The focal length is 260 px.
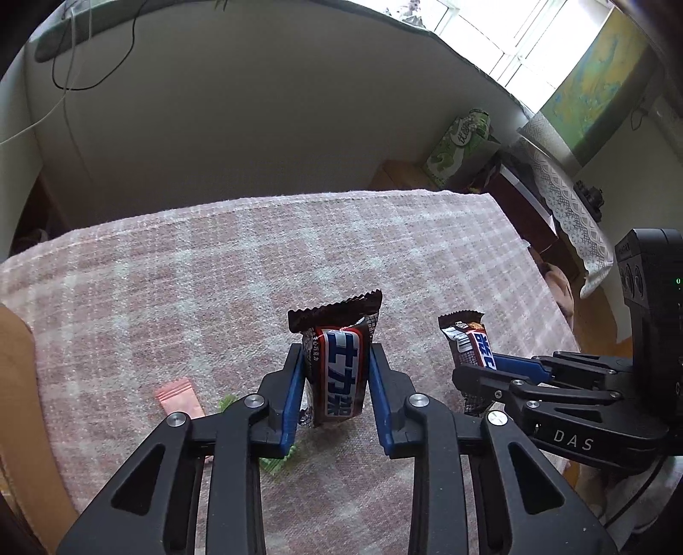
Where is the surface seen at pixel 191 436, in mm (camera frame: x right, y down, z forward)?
(-43, 46, 60)

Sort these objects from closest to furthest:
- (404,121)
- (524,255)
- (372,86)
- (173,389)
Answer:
(173,389) → (524,255) → (372,86) → (404,121)

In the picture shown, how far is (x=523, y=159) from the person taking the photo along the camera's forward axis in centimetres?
86.6

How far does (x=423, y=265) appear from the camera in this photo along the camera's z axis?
0.230 meters

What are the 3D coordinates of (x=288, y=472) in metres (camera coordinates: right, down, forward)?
(-0.027, 0.107, 0.119)

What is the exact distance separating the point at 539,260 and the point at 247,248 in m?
1.038

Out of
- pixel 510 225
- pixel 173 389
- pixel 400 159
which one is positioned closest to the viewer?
pixel 173 389

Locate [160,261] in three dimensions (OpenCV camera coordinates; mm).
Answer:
(-120, -15, 150)

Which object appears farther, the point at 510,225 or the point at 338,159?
the point at 338,159

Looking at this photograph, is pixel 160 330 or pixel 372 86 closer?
pixel 160 330

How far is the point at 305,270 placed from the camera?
0.610ft

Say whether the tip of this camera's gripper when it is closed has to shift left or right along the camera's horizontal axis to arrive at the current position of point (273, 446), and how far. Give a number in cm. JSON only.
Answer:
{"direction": "left", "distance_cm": 1.8}

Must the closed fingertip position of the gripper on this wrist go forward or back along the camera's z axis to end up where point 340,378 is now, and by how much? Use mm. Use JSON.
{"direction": "back", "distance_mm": 26}

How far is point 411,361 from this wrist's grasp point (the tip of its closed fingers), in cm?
7.7

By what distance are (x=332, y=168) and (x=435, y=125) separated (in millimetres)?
356

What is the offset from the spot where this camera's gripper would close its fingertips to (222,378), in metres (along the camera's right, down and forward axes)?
(-0.065, 0.020, 0.002)

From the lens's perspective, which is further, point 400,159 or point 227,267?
point 400,159

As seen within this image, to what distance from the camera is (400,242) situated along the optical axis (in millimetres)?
234

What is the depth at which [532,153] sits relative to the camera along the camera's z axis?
32.37 inches

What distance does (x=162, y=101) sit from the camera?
0.319 m

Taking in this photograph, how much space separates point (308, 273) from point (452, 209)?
219 mm

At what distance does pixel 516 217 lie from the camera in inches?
27.28

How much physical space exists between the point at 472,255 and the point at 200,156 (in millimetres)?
557

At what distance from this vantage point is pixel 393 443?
0.064 m

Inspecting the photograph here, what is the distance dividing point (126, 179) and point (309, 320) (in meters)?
0.601

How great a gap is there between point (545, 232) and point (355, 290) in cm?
82.6

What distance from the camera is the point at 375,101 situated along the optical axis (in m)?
0.531
